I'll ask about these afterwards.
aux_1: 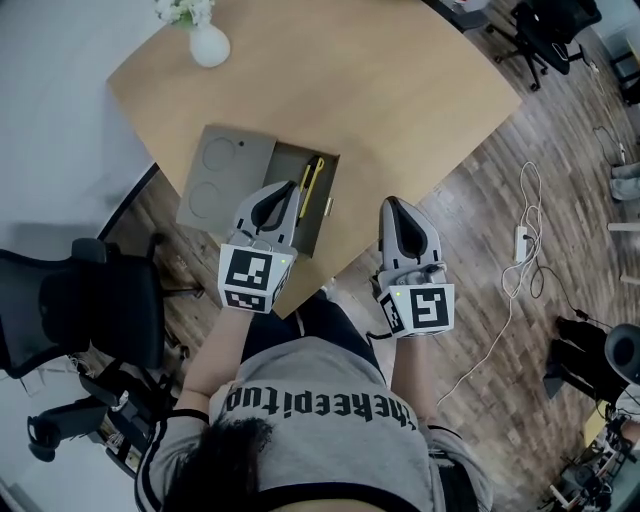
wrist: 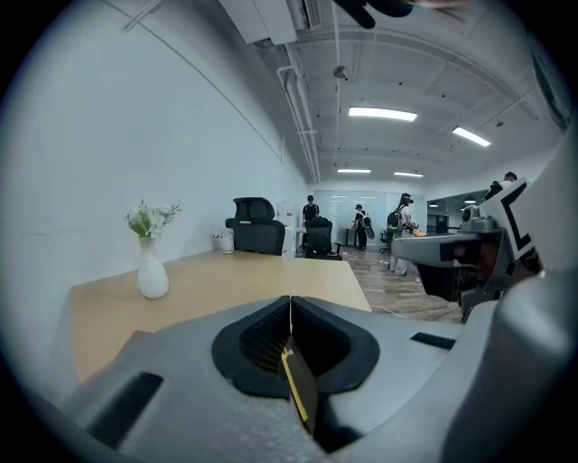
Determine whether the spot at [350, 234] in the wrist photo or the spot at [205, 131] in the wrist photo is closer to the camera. the spot at [205, 131] in the wrist photo
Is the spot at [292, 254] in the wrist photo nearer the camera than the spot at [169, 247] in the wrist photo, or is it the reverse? the spot at [169, 247] in the wrist photo
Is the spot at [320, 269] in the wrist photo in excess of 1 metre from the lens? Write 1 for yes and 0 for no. 0
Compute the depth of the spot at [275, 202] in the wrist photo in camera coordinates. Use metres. 2.23 metres
